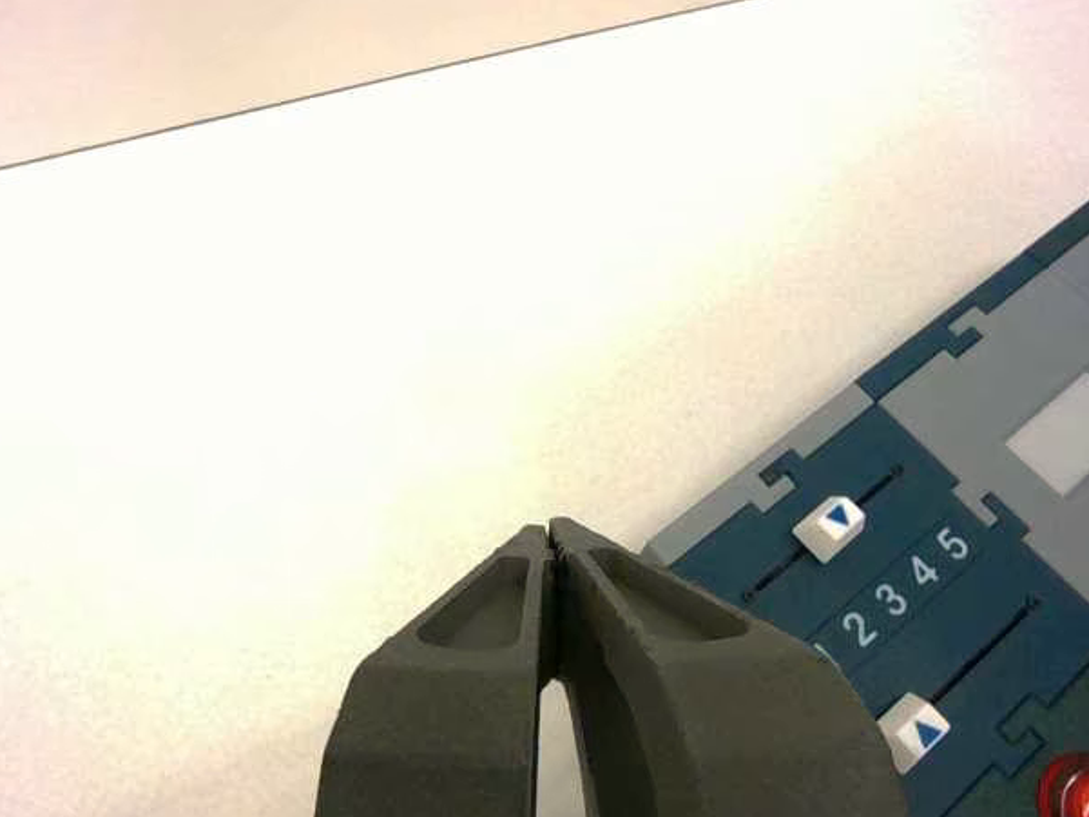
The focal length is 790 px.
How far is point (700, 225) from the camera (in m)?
0.419
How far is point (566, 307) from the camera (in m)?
0.395
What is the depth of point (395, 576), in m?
0.334
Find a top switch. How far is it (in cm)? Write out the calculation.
Pixel: (827, 529)
Edges: (806, 548), (856, 503)
Size in the image = √((856 − 806)² + (548 − 503)²) = 67 px
Physical size ≈ 2.0 cm
Distance from the camera = focal length × physical size / size in the image = 790 × 2.0 / 67 = 23.6 cm
